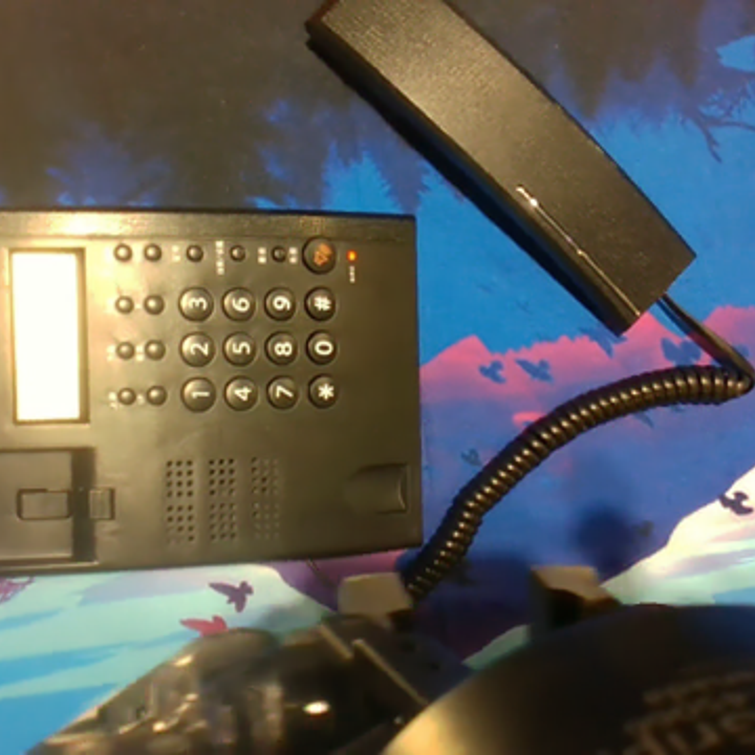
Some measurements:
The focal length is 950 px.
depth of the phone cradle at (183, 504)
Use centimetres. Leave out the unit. 38.3
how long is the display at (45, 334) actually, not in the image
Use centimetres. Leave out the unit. 6.8
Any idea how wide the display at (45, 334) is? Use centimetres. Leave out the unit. 2.8
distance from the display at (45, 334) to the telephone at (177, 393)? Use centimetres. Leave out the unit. 5.7
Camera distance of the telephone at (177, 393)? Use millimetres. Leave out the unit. 383
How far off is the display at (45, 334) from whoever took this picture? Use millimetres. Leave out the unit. 375
